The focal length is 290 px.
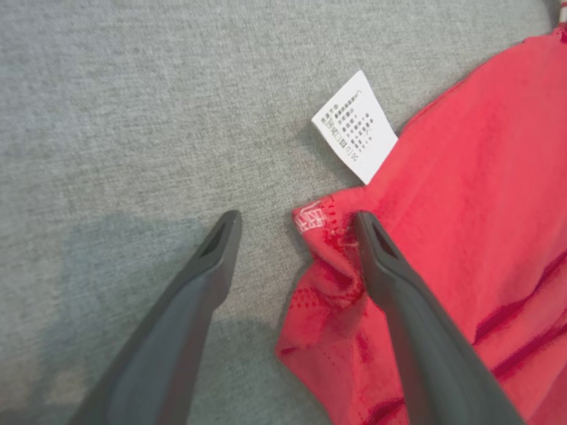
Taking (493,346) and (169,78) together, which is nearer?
(169,78)

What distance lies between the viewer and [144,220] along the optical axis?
8.8cm

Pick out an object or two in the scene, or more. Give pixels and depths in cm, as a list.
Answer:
- white care label (355, 127): 10.5 cm
- red garment (502, 206): 13.5 cm

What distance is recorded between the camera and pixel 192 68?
0.095 m

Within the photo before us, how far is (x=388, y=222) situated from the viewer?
113 mm

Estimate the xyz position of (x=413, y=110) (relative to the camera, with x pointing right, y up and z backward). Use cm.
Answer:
(5.9, 4.7, -12.7)

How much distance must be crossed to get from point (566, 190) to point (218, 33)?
20.0cm

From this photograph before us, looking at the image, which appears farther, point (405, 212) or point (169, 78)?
point (405, 212)

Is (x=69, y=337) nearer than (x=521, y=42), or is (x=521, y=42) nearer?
(x=69, y=337)

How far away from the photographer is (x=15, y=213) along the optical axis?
0.252ft

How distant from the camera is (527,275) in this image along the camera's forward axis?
140 mm

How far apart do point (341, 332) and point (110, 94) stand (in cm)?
10.8

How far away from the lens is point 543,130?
0.154 meters

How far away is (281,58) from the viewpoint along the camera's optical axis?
0.347ft

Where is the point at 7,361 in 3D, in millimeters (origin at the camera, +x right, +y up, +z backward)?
(-73, -40, -75)

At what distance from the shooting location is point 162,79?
0.300 feet

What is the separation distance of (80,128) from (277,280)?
0.254 ft
